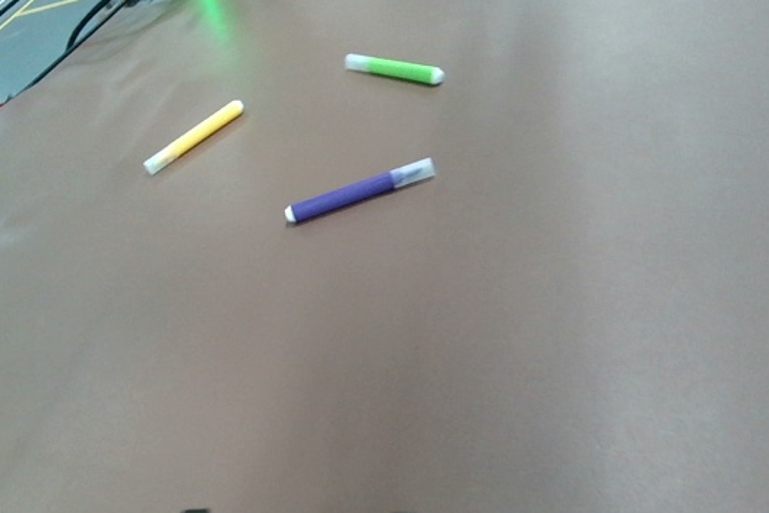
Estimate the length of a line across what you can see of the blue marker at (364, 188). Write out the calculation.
Actual size: about 13.4 cm
Opposite edges: (285, 216), (433, 165)
Apparent size = sqrt((433 - 285)^2 + (216 - 165)^2) = 157 px
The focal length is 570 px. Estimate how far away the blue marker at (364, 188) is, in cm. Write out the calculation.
Depth = focal length * actual size / apparent size = 570 * 13.4 / 157 = 48.6 cm
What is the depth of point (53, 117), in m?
0.81
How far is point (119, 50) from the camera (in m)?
0.91
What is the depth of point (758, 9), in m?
0.50
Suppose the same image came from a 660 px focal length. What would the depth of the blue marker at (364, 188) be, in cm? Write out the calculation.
Depth = focal length * actual size / apparent size = 660 * 13.4 / 157 = 56.3 cm
